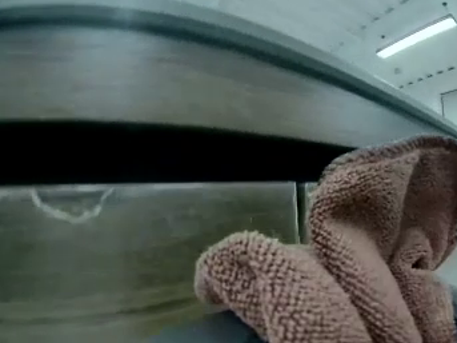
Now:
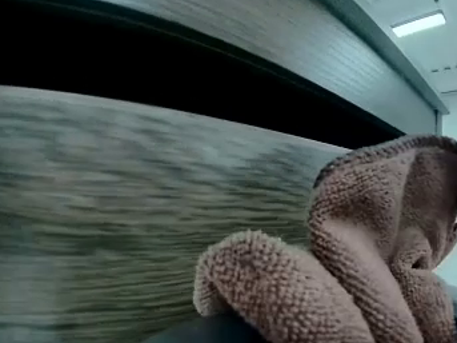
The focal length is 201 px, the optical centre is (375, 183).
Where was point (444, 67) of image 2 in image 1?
out of view
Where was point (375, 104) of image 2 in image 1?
hidden
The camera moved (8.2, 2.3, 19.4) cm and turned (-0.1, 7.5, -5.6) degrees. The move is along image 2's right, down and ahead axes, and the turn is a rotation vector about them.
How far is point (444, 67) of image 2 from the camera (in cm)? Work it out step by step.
Same point in image 1: out of view, so can't triangulate
Depth ≈ 320.5 cm
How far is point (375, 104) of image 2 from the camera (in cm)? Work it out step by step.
Same point in image 1: hidden, so can't triangulate
Depth ≈ 12.5 cm
